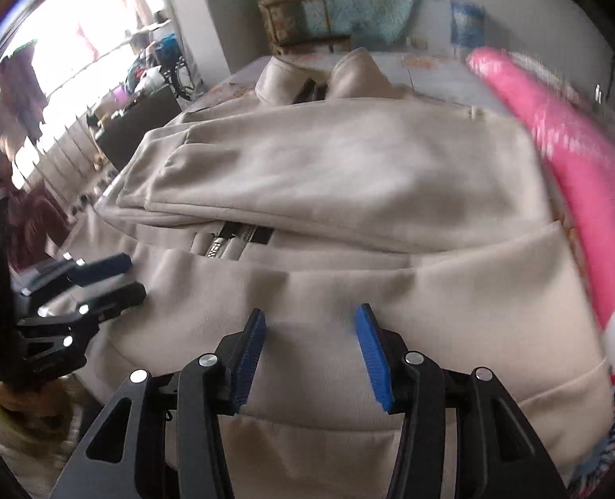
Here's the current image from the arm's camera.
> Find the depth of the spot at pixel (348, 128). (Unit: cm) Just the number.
21.4
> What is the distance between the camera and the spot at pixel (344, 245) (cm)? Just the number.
15.1
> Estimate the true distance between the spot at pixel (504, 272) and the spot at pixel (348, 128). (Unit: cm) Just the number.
18.4
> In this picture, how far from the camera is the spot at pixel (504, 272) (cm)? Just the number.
11.0
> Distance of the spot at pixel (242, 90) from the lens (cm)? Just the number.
38.9
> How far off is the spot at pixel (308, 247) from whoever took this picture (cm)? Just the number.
15.7
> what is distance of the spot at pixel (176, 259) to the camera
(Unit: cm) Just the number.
15.8
